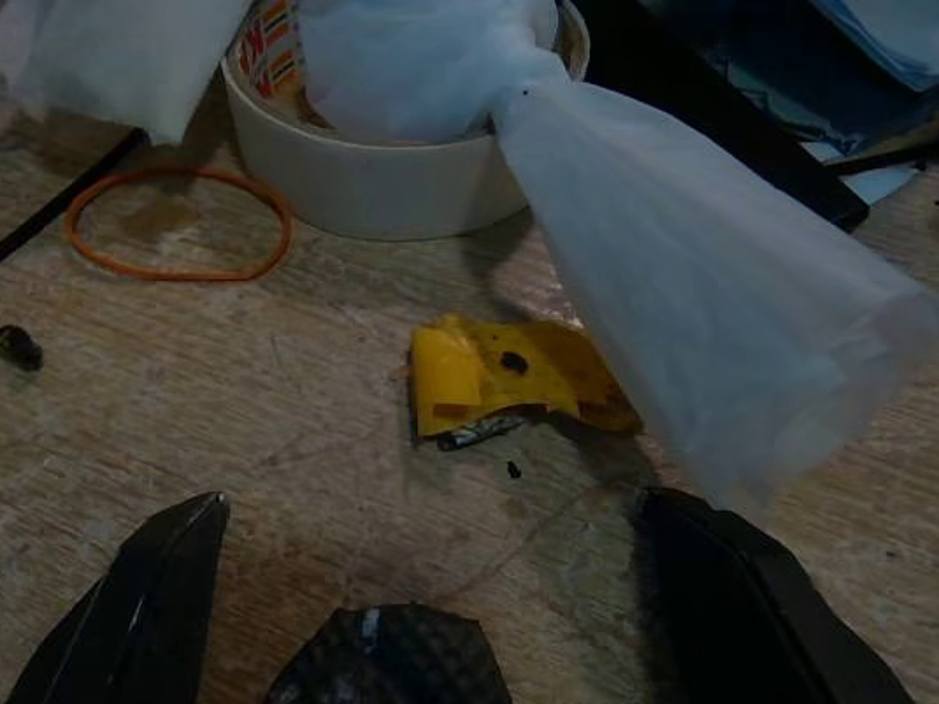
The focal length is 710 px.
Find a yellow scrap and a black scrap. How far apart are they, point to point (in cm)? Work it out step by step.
Yellow scrap: at (495, 376), depth ≈ 12.0 cm
Black scrap: at (394, 678), depth ≈ 9.1 cm
Offset in the image plane ≈ 4.4 cm
Depth offset = 12.0 - 9.1 = 2.9 cm
Straight-line distance = sqrt(offset in the image plane^2 + depth offset^2) = sqrt(4.4^2 + 2.9^2) = 5.3 cm
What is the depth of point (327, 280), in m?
0.14
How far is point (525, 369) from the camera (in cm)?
12.2
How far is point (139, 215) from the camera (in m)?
0.16
